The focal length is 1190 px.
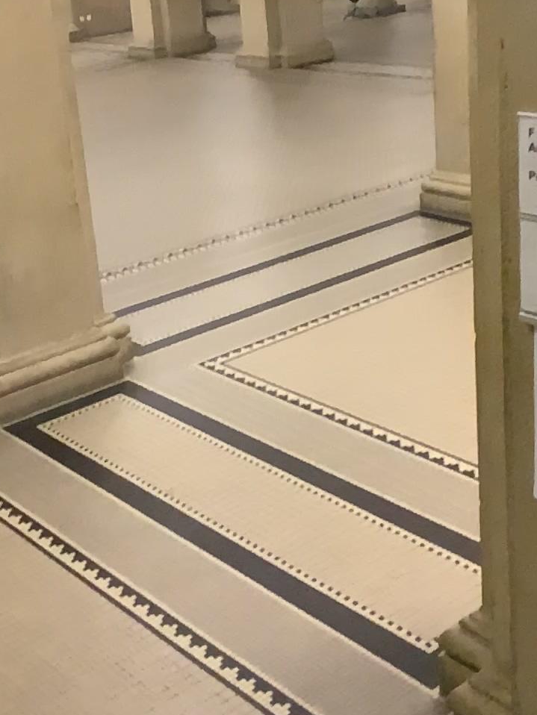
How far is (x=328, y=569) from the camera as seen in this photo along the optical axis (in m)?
4.29

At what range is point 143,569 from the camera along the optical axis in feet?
14.3

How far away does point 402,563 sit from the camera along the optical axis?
4295mm

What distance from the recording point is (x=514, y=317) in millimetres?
2623

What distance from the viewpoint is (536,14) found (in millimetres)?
2315

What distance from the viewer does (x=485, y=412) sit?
9.08ft

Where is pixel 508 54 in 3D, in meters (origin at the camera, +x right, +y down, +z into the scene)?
(0.49, -0.62, 2.39)

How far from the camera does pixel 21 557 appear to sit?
14.7 feet

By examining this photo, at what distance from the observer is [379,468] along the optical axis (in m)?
4.97

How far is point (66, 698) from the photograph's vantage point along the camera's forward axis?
370cm
